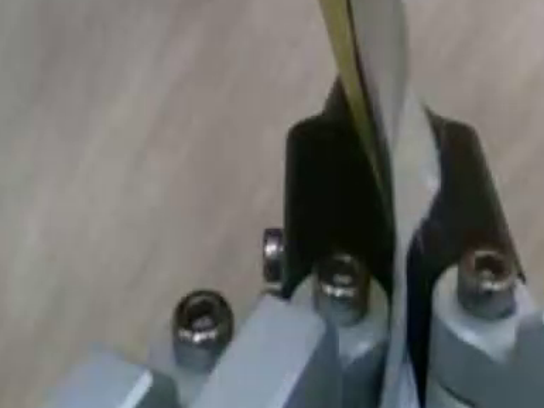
nearest pick (the surface at <222, 117>, the surface at <466, 177>):
the surface at <466, 177>
the surface at <260, 30> z-depth:
9.7 inches
spatial distance the surface at <222, 117> to the surface at <44, 189>:
2.3 inches
the surface at <503, 64> z-depth:
10.0 inches
camera depth of the surface at <0, 396>:
7.2 inches
depth of the surface at <534, 130>:
9.6 inches
